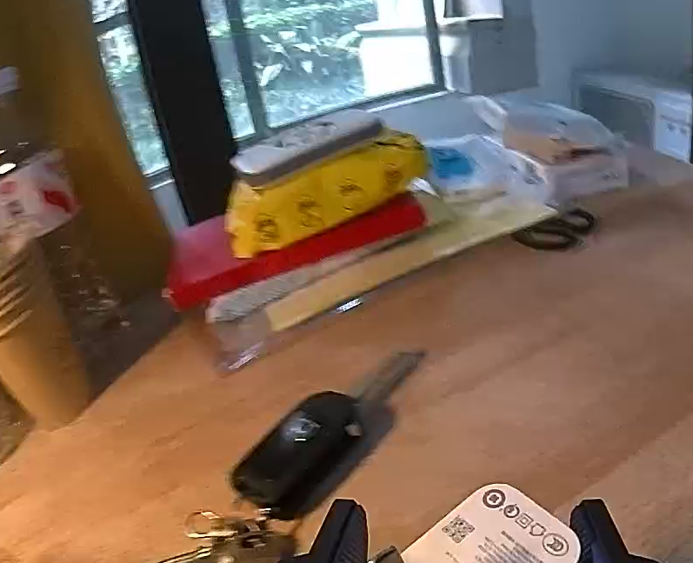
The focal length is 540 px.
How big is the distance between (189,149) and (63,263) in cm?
20.1

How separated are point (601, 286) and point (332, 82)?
218.9 centimetres

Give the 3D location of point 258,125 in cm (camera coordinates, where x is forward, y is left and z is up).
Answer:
(221.9, 39.3, 66.7)

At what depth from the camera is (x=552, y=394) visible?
8.94 inches

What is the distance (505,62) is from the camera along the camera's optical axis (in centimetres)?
199.7

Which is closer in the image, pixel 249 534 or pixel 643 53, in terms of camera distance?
pixel 249 534

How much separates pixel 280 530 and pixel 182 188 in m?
0.39

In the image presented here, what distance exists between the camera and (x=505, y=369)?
0.25 m

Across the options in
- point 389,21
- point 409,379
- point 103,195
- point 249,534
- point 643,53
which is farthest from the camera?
point 389,21

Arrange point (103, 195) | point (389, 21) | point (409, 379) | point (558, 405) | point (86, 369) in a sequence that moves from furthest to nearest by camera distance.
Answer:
point (389, 21)
point (103, 195)
point (86, 369)
point (409, 379)
point (558, 405)

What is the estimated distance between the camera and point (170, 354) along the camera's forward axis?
351 millimetres

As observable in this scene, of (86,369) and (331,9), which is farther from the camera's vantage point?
(331,9)

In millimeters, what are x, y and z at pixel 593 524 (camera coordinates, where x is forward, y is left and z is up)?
(95, -50, -50)

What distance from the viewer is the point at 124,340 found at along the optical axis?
1.275 feet

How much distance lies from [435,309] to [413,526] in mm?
145

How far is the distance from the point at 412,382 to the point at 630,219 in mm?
213

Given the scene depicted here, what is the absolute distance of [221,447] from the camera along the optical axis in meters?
0.26

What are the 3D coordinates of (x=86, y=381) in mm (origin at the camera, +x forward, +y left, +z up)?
(335, 182, -60)

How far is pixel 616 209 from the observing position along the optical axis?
36.1cm

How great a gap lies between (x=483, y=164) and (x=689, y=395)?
0.26m

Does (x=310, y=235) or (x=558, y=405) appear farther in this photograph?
(x=310, y=235)

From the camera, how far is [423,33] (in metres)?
2.10

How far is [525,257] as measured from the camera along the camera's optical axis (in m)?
0.33
